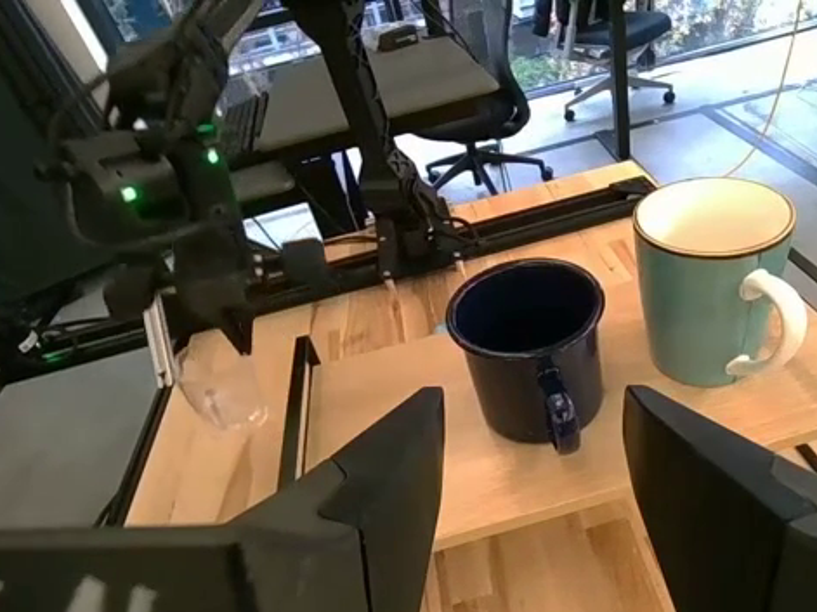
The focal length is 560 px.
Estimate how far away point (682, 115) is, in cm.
347.5
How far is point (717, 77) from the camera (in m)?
3.776
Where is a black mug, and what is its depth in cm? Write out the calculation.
Location: (524, 311)
Opposite edges: (521, 441), (527, 261)
Span in pixels = sqrt((527 - 521)^2 + (441 - 261)^2) = 180 px
Physical span ≈ 12.5 cm
Depth = focal length * physical span / span in pixels = 560 * 12.5 / 180 = 38.9 cm
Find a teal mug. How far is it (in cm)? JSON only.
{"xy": [713, 222], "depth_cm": 34.2}
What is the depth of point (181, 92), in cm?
42.1
